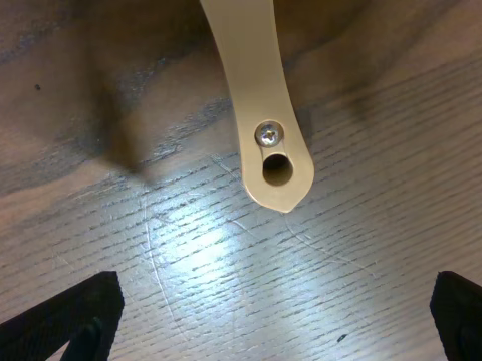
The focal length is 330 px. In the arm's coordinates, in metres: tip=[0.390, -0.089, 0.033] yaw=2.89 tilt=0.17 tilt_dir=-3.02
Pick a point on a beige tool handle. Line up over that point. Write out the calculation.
Beige tool handle: at (258, 111)
Where the gripper would land: (257, 225)
Error right in the picture: about 0.000 m
Error up in the picture: about 0.049 m
Picture right, in the arm's axes = (cos(yaw), sin(yaw)) = (cos(2.89), sin(2.89)) = (-0.969, 0.249)
Picture up, in the arm's axes = (-sin(yaw), cos(yaw)) = (-0.249, -0.969)
Move = error right * picture right + error up * picture up = 0.000 * (-0.969, 0.249) + 0.049 * (-0.249, -0.969) = (-0.012, -0.047) m
New position = tip + move = (0.390, -0.089) + (-0.012, -0.047) = (0.378, -0.136) m
Distance to move = sqrt((-0.012)^2 + (-0.047)^2) = 0.049 m
Lined up already (within 0.02 m)? 0.049 >= 0.02, so no
